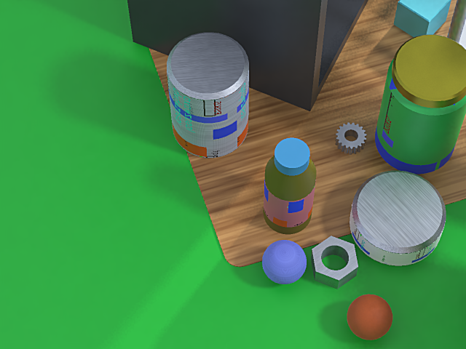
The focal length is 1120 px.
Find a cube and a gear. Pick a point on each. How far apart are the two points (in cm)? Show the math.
Cube: at (421, 16), depth ~ 111.2 cm
Gear: at (352, 132), depth ~ 108.3 cm
Offset across the image ~ 13.7 cm
Depth offset = 111.2 - 108.3 = 2.9 cm
Straight-line distance = sqrt(offset across the image**2 + depth offset**2) = sqrt(13.7**2 + 2.9**2) = 14.0 cm
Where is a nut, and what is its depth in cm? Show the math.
Location: (338, 250)
Opposite edges: (311, 253), (357, 271)
Apparent size = sqrt((357 - 311)**2 + (271 - 253)**2) = 49 px
True size ~ 4.4 cm
Depth = focal length * true size / apparent size = 1120 * 4.4 / 49 = 100.6 cm
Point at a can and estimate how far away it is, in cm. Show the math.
Location: (209, 94)
Opposite edges: (169, 94), (248, 94)
Apparent size = 248 - 169 = 79 px
True size ~ 7.2 cm
Depth = focal length * true size / apparent size = 1120 * 7.2 / 79 = 102.1 cm
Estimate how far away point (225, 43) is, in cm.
100.9
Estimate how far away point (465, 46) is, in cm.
112.3
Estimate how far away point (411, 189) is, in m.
1.019
